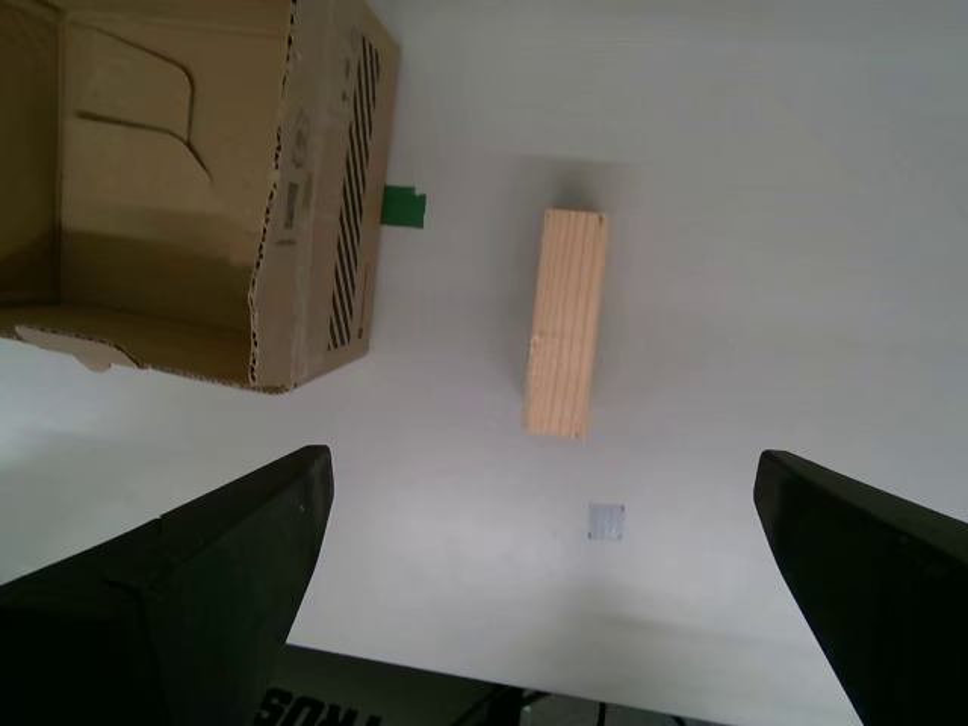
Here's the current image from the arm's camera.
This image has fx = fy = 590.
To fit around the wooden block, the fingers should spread 3.4 centimeters.
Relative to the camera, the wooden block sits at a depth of 31.9 centimeters.
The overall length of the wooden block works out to 12.4 centimeters.
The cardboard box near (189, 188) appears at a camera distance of 39.3 centimeters.
